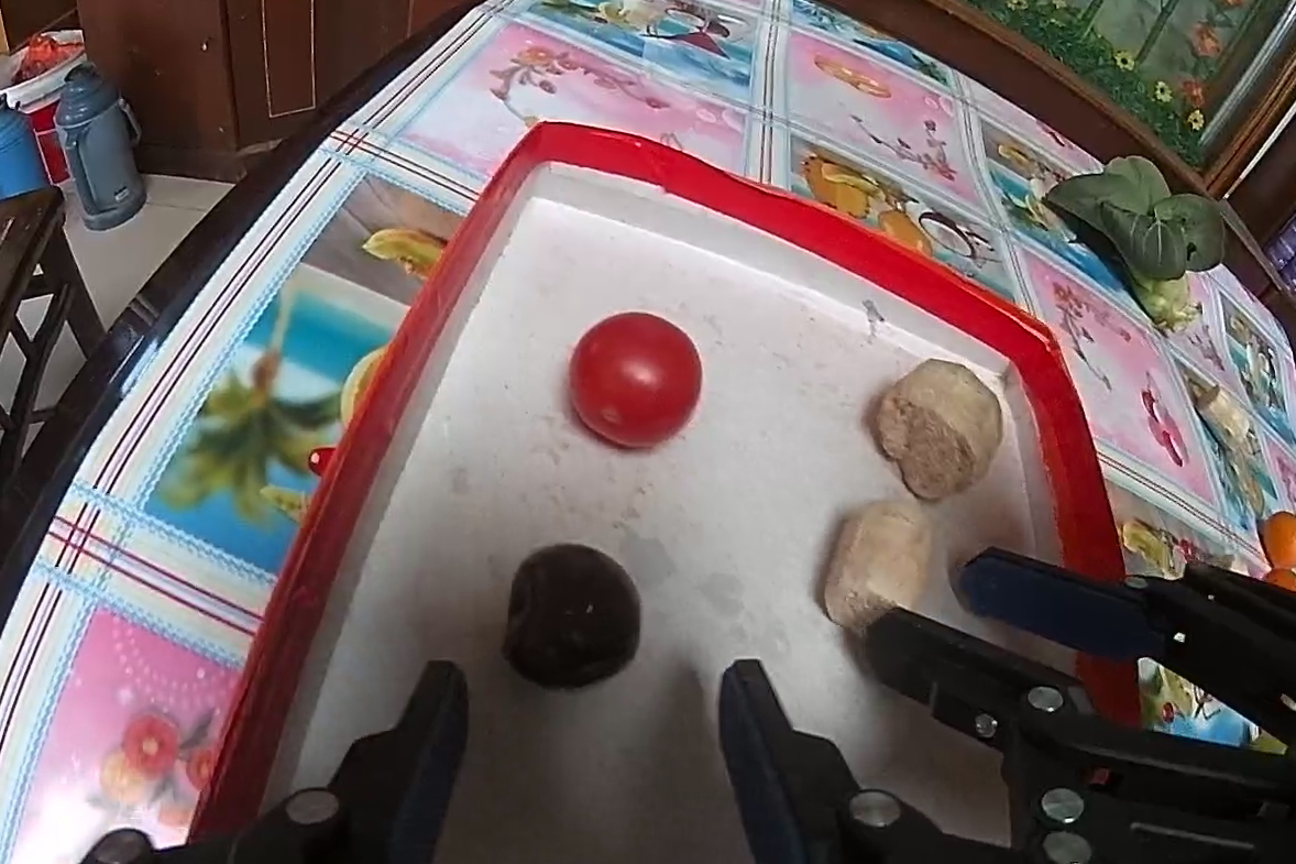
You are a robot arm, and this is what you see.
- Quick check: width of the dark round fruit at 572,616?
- roughly 0.025 m
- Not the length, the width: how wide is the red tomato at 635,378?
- I'd say 0.031 m.
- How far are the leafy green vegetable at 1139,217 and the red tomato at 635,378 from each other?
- Best guess: 0.388 m.
